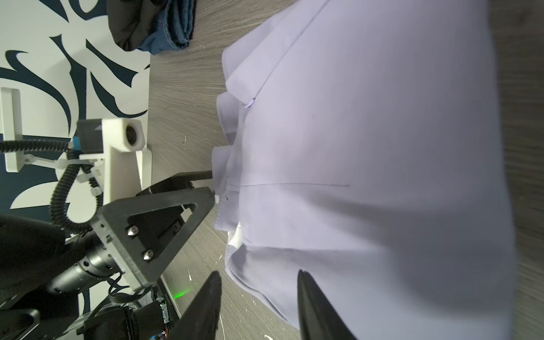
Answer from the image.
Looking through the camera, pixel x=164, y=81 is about 44.2 centimeters away.
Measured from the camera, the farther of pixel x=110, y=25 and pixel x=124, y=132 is pixel x=110, y=25.
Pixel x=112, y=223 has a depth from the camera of 12.4 centimeters.
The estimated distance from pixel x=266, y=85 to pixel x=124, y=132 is 12.0 centimeters.
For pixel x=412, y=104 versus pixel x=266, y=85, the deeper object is pixel x=266, y=85.
